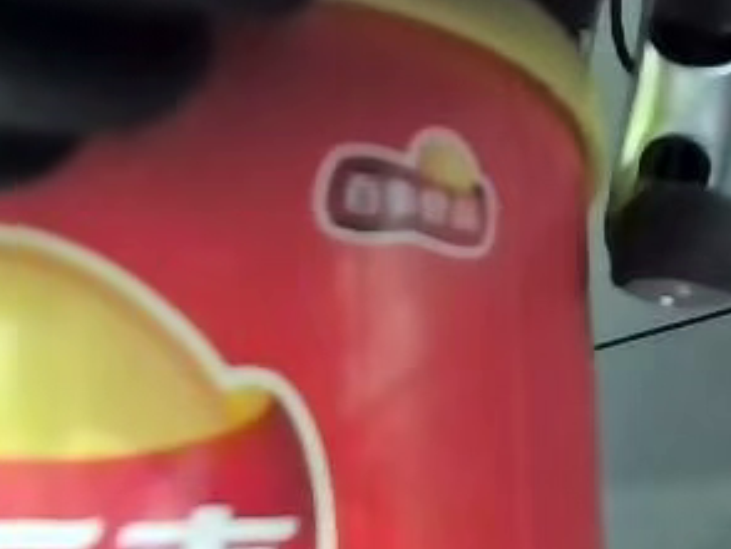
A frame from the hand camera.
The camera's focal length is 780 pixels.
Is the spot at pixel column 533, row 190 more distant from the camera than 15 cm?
No.
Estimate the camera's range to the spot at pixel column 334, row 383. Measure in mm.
About 59 mm.
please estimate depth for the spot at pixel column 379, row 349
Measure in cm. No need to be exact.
About 6 cm.
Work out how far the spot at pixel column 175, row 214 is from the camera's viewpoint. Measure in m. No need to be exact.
About 0.06 m.
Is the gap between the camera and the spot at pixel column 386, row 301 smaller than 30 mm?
No.
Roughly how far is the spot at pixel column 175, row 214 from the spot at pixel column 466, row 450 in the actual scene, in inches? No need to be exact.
About 1 in.
